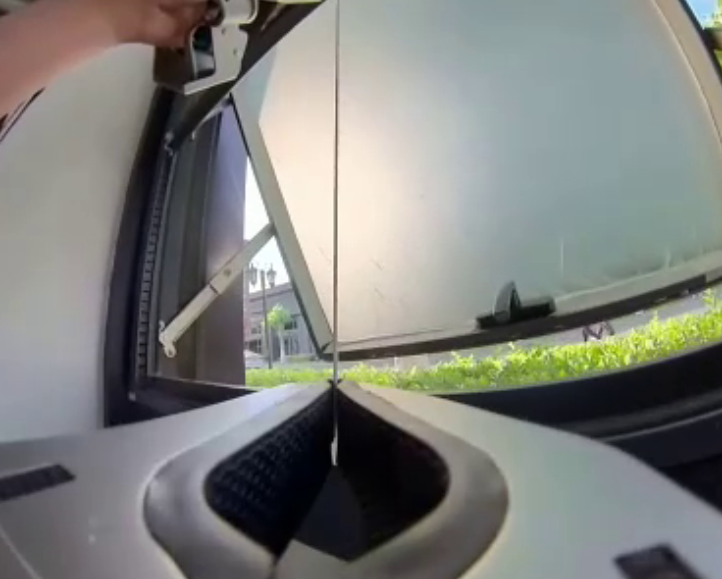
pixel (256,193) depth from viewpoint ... 0.60 metres
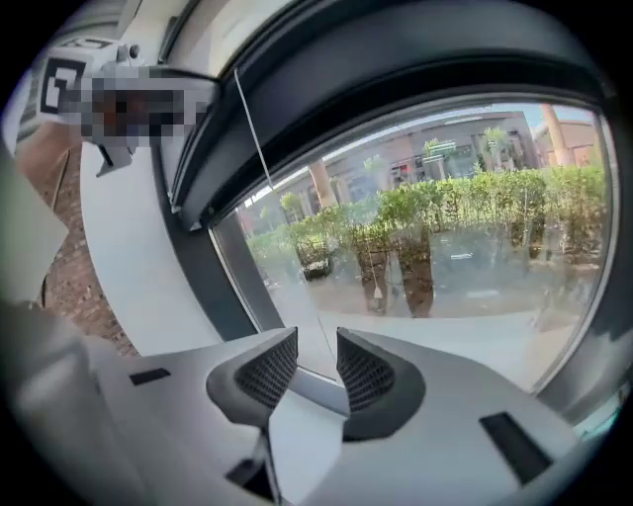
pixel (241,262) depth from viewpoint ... 0.49 metres
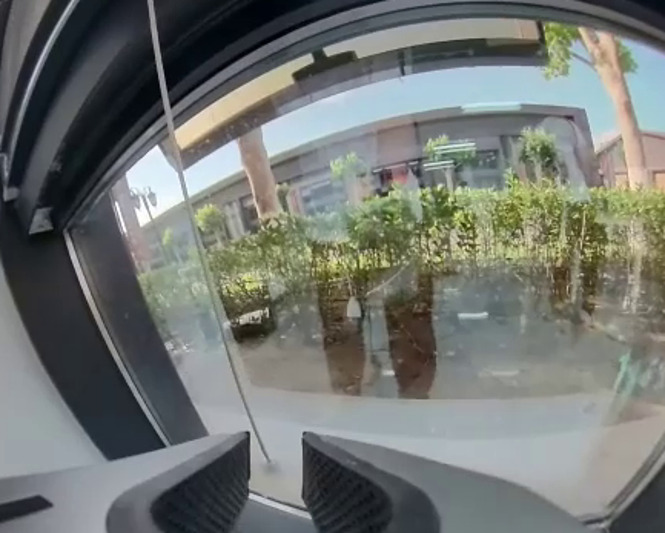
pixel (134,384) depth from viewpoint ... 0.30 metres
